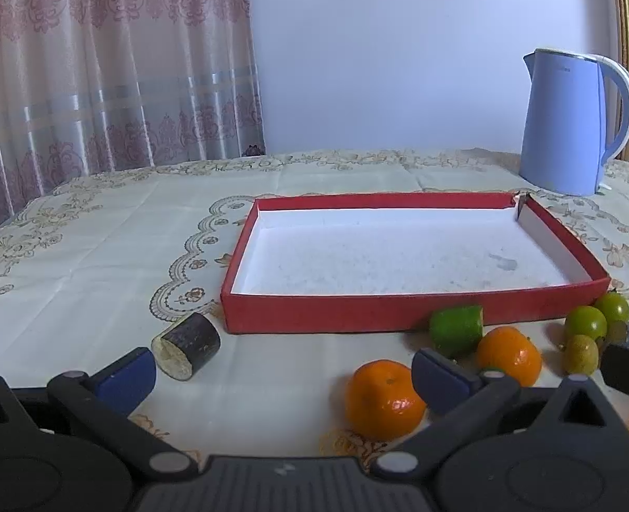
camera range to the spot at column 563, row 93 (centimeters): 46.8
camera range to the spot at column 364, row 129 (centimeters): 124.1
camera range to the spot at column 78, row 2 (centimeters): 67.6
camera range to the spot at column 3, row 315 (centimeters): 28.5
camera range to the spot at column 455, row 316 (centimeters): 23.3
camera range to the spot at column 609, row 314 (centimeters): 23.1
